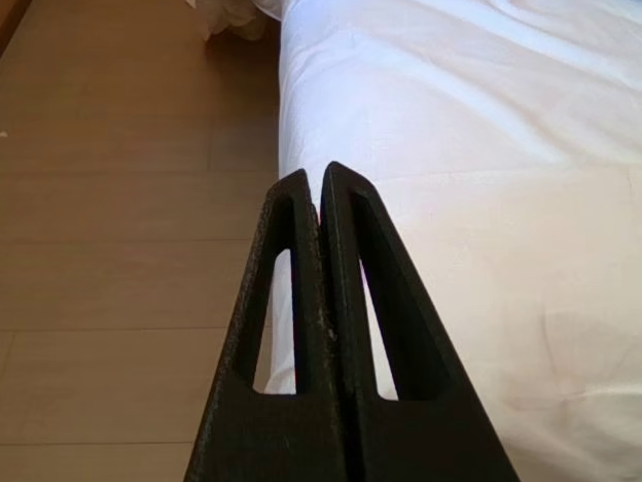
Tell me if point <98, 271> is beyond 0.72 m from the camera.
Yes
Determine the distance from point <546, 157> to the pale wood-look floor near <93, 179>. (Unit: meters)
About 1.05 m
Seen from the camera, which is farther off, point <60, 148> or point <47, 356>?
Point <60, 148>
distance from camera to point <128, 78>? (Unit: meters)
About 1.56 m
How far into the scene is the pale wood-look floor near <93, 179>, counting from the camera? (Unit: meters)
About 1.30 m
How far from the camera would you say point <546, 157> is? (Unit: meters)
About 0.45 m
